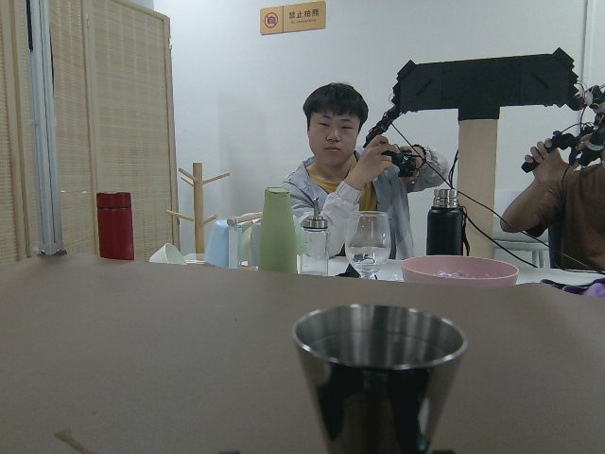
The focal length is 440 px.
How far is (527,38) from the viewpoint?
2.222 metres

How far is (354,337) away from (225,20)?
114.54 inches

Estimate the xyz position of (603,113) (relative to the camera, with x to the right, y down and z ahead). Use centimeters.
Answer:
(75.8, -29.4, 110.3)

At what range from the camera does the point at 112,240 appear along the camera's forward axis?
84.2 cm

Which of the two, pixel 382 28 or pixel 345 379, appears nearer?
pixel 345 379

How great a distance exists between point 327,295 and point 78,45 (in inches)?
58.57

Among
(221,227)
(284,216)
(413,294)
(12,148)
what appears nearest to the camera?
(413,294)

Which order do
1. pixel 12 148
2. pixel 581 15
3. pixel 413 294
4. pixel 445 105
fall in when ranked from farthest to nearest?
pixel 581 15 → pixel 12 148 → pixel 445 105 → pixel 413 294

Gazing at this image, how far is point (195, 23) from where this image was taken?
2754mm

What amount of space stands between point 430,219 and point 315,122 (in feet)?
1.833

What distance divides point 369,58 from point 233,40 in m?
0.852

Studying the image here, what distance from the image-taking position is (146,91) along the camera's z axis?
6.057 feet

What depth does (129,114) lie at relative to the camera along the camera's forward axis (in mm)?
1784

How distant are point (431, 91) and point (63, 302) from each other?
0.995m

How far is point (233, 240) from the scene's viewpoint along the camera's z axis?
0.855 meters

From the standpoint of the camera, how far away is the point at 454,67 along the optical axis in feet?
3.714

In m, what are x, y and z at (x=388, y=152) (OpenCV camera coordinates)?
(0.241, -0.215, 1.231)

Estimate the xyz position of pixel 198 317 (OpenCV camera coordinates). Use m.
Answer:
(-0.116, 0.098, 0.492)

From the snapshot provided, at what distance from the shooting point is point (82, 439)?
0.872 feet

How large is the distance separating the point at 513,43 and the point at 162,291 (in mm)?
2325

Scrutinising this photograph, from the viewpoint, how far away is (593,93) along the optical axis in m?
1.093

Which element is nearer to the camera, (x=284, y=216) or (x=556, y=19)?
(x=284, y=216)

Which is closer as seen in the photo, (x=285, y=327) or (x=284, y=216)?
(x=285, y=327)
